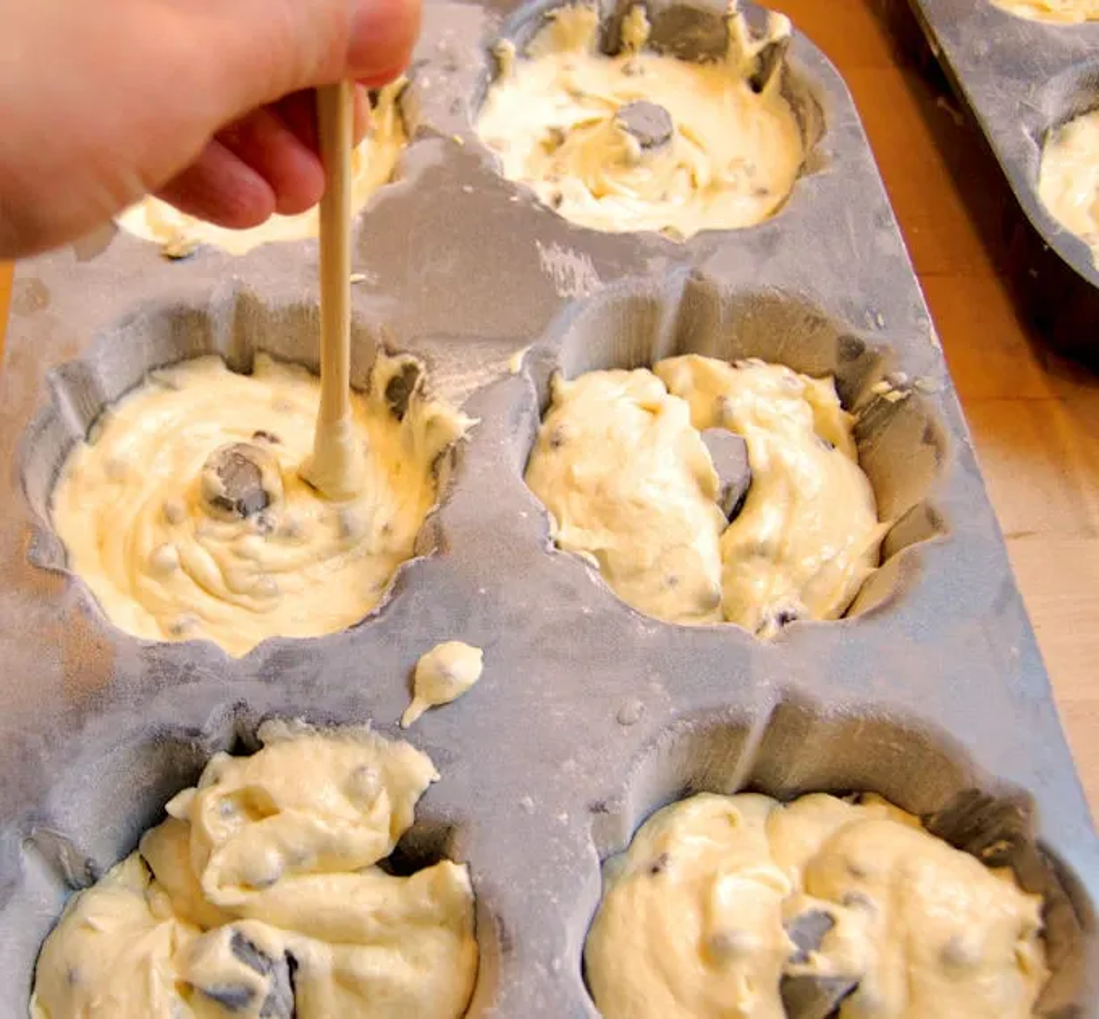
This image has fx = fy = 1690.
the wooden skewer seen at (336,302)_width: 0.6 centimetres
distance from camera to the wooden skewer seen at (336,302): 34.8 centimetres
